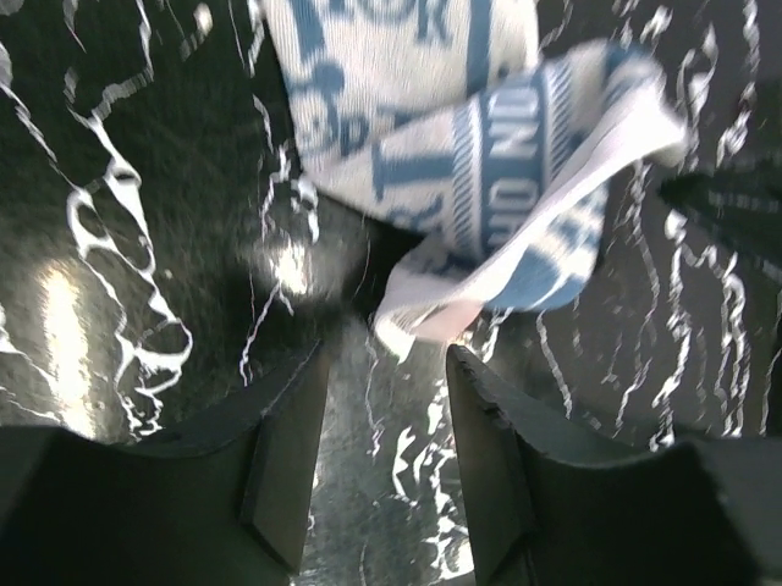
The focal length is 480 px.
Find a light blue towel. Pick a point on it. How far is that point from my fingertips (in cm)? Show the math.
Where the fingertips would meet: pixel (386, 359), depth ≈ 14.9 cm
Light blue towel: pixel (484, 141), depth ≈ 17.2 cm
Ahead = object depth - fingertip depth = 17.2 - 14.9 = 2.3 cm
Right of the fingertips ≈ 3.5 cm
Down from the fingertips ≈ -7.6 cm
Total distance = √(ahead² + right² + down²) = √(2.3² + 3.5² + (-7.6)²) = 8.7 cm
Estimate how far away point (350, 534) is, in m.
0.22
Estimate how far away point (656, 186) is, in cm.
27.0
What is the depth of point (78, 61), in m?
0.16
